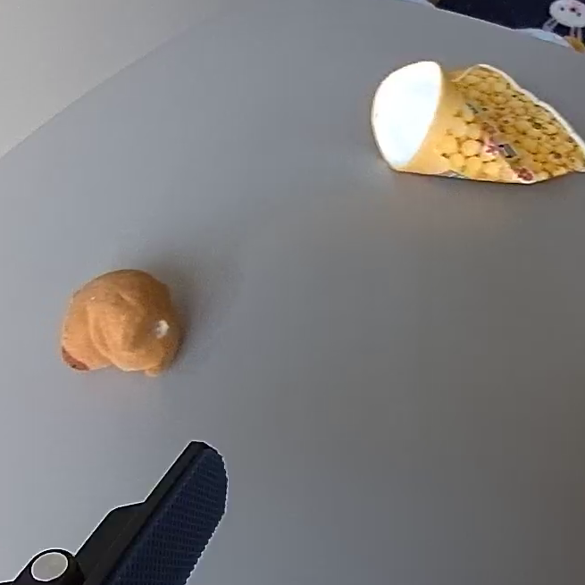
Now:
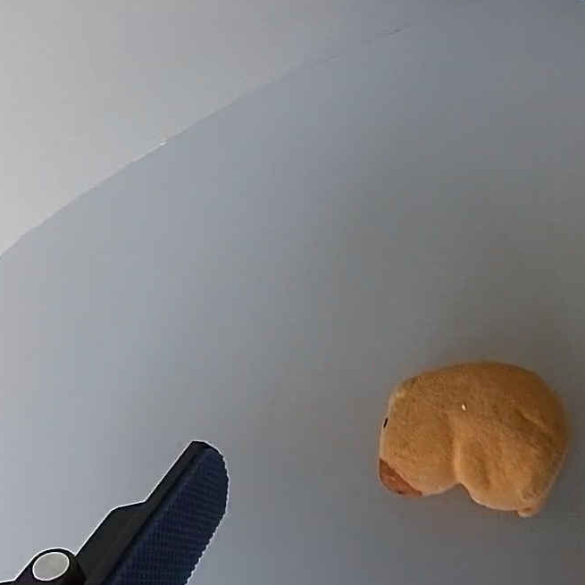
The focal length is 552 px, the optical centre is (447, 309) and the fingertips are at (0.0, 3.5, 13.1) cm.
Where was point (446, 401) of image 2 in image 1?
[86, 297]
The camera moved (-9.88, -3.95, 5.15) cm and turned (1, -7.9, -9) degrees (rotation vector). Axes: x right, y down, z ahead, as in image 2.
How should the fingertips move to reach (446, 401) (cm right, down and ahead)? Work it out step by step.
In image 1: (86, 297)
Lens distortion: too large to triangulate
Estimated depth ≈ 12.3 cm
Right of the camera = (x − centre x) × depth / focal length = (446 − 447) × 12.3 / 552 = 0.0 cm
Down from the camera = (y − centre y) × depth / focal length = (401 − 309) × 12.3 / 552 = 2.1 cm
Offset = (right, down, depth) − fingertips = (0.0, 2.1, 12.3) − (0.0, 3.5, 13.1) = (0.0, -1.4, -0.8) cm
If I closed now, would that point be between the fingertips? maybe
